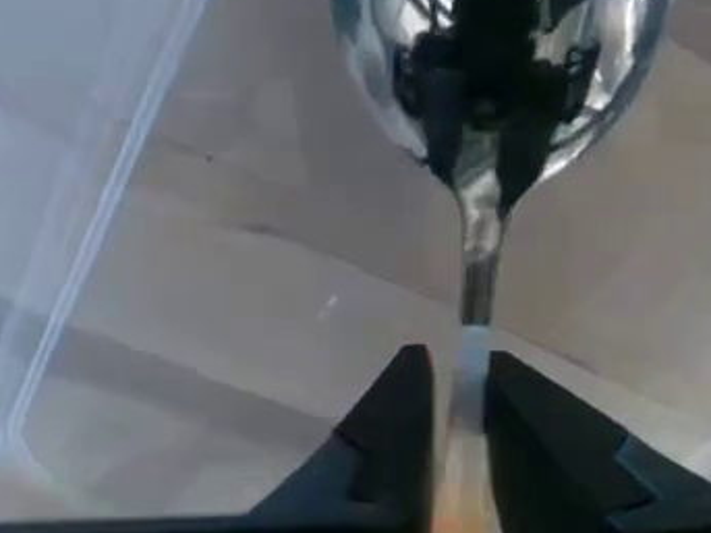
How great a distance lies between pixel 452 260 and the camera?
4.19 inches

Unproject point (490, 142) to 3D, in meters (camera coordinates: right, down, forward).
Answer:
(0.016, -0.015, 0.078)

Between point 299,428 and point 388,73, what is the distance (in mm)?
80

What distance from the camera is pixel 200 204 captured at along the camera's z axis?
104mm

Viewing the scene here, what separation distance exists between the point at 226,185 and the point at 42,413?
0.070 metres

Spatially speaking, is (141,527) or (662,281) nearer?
(141,527)

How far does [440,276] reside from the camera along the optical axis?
0.108 metres

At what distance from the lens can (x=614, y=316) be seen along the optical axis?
11.0 centimetres

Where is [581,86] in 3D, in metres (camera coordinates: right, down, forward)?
(0.026, -0.021, 0.076)

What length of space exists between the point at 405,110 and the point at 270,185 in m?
0.029

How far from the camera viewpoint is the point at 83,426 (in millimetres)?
140

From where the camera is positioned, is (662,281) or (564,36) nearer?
(564,36)

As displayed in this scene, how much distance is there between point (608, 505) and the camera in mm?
59

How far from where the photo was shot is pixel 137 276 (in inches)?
4.49

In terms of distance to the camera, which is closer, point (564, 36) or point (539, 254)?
point (564, 36)

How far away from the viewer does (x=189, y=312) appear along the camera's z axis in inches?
4.65

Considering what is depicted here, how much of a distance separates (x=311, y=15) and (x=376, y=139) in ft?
0.062

